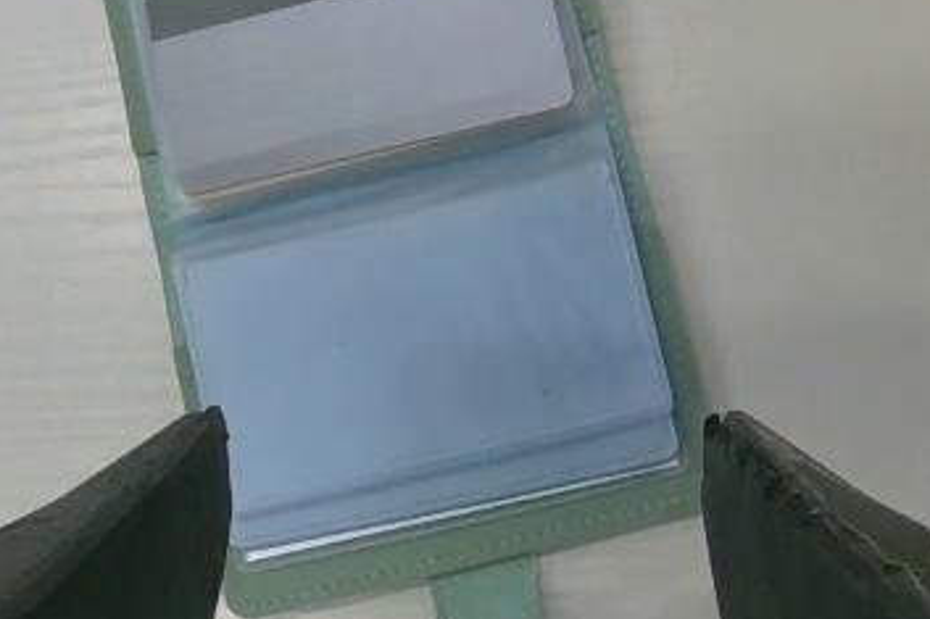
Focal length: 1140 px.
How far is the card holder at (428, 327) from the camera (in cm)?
23.6
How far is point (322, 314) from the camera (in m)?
0.234
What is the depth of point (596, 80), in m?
0.243
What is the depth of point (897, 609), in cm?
8.3
